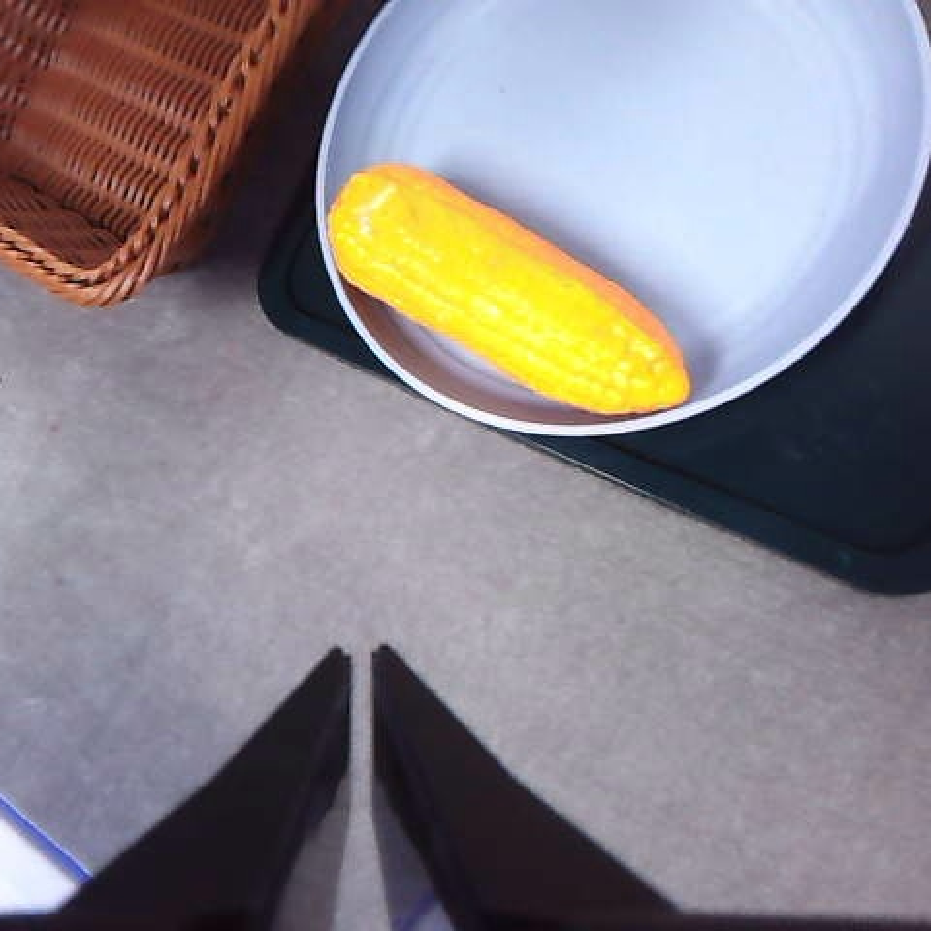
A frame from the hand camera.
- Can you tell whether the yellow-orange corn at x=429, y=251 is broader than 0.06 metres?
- No.
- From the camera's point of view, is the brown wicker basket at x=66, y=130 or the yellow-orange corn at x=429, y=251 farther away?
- The brown wicker basket.
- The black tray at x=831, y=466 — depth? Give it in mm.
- Roughly 272 millimetres.
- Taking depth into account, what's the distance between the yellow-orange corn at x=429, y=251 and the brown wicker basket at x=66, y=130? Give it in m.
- Roughly 0.22 metres.
